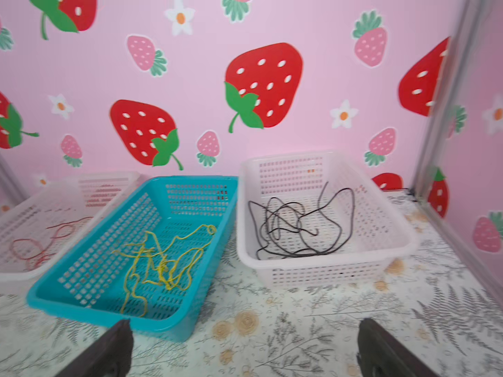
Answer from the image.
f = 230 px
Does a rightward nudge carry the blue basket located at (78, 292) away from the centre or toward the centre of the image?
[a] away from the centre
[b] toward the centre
b
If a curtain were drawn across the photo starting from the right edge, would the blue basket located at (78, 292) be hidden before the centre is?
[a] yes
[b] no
b
